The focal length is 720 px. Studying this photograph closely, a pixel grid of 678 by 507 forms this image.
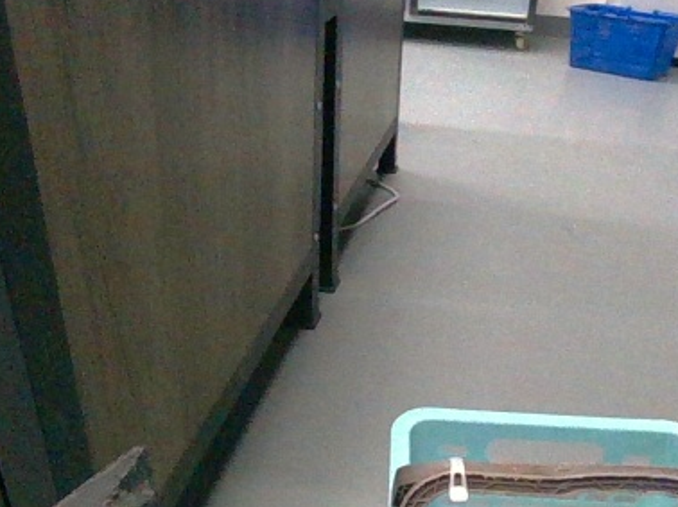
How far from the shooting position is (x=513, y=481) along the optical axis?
0.497 m

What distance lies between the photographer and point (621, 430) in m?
0.683

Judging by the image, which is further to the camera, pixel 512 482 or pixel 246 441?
pixel 246 441

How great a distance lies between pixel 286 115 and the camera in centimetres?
91.4

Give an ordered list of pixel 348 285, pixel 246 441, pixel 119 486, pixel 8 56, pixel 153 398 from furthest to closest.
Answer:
pixel 348 285
pixel 246 441
pixel 153 398
pixel 8 56
pixel 119 486

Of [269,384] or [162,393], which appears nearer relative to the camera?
[162,393]

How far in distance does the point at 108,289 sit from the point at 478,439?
0.388 m

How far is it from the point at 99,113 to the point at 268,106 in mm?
381

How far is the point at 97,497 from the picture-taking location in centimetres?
8.5

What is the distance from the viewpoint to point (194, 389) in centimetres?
69.6

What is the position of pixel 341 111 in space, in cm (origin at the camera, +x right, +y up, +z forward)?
(0.6, 23.2, 121.8)

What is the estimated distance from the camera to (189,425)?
0.690 m

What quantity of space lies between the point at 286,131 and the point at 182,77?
1.092 feet

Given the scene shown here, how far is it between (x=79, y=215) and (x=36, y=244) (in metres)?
0.048

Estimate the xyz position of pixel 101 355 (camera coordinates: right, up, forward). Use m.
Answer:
(-0.162, -0.070, 0.495)

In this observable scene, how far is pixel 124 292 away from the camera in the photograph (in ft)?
1.706

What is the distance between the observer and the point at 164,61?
1.829ft

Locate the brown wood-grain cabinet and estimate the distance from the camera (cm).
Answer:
(155,156), 55.6 cm
